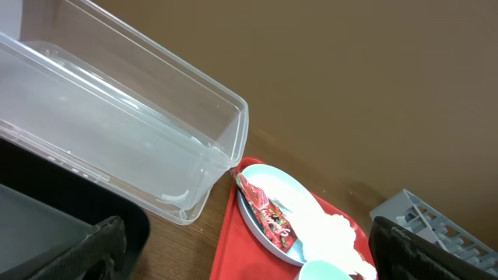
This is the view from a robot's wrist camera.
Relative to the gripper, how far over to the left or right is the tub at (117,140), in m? 0.128 m to the left
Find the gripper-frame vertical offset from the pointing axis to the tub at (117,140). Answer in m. 0.035 m down
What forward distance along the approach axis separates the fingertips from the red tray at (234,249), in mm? 145 mm
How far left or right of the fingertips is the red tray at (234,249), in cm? 1.7 cm to the left
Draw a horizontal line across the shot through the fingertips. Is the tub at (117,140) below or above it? above
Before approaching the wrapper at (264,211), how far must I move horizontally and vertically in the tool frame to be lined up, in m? 0.022 m to the right and 0.175 m down
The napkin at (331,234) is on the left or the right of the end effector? right
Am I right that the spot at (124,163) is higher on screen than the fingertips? yes
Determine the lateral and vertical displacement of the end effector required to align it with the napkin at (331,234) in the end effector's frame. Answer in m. 0.120 m to the right and 0.213 m down
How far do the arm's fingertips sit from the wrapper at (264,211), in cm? 27.1 cm
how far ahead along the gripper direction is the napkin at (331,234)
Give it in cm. 19.9 cm
